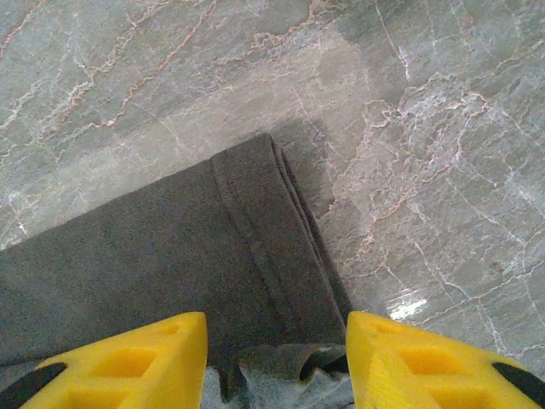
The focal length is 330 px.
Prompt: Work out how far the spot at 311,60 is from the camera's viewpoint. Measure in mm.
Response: That's 125 mm.

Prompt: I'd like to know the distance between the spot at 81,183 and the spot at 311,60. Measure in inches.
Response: Approximately 4.1 in.

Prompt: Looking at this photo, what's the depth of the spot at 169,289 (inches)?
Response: Depth: 5.2 in.

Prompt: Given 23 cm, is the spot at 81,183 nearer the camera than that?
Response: Yes

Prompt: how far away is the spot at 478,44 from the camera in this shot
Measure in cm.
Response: I'd estimate 12.1 cm.

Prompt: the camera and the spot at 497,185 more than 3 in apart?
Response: Yes

